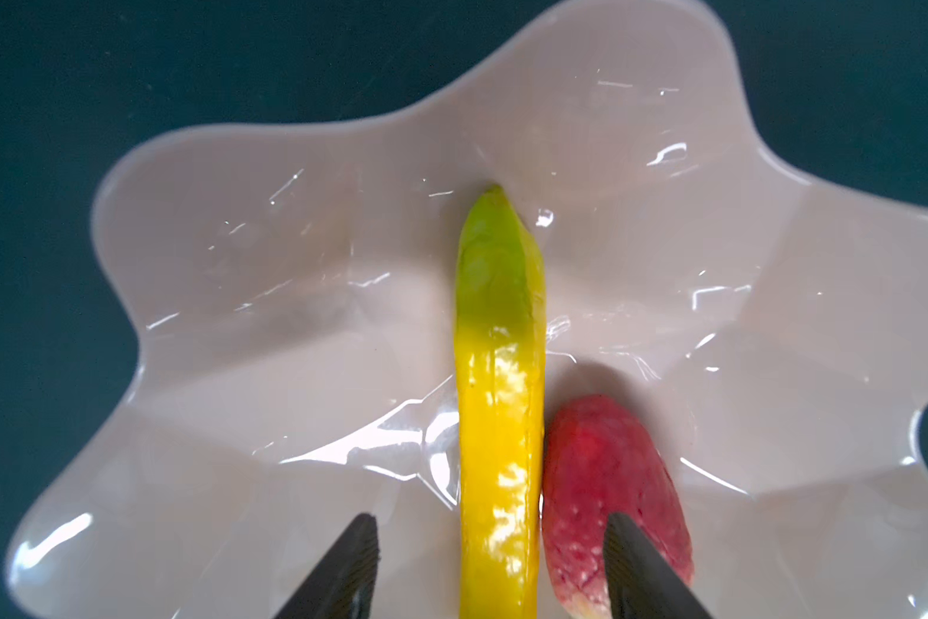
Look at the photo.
How close are the fingertips to the strawberry, distance-wise?
A) 21.6 centimeters B) 13.6 centimeters C) 5.4 centimeters D) 8.5 centimeters
C)
What advance is still needed to bring the fingertips level with the banana?
A) 3.2 centimeters B) 1.9 centimeters
A)
Horizontal and vertical move so the jaws point at the banana?
right: 0.2 centimeters and up: 1.5 centimeters
